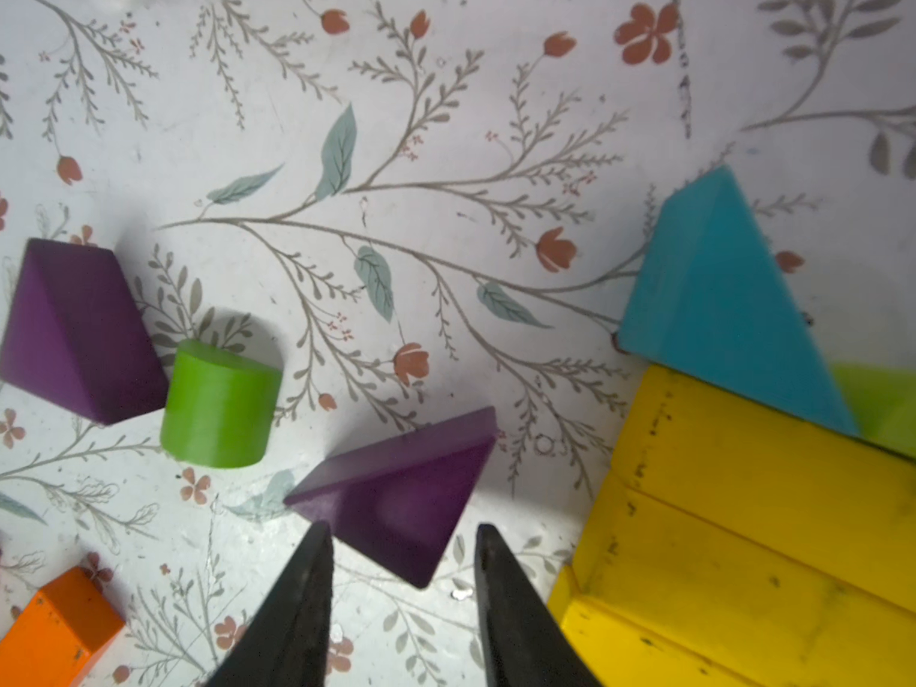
Q1. Calculate the end-effector-frame translation, excluding approach, that aligns the gripper with the purple triangle near (78, 355).
A1. left by 9.6cm; up by 2.7cm

Q2. How far to the side of the end effector does the green block near (222, 393) lie?
A2. left by 5.6cm

Q3. Question for the scene: gripper goes 2cm ahead in its facing direction — is the purple triangle near (78, 355) still beyond it? Return a boolean.
A3. true

Q4. How much does the wrist need to advance for the fingertips to be even with the green block near (222, 393)?
A4. around 3.7cm

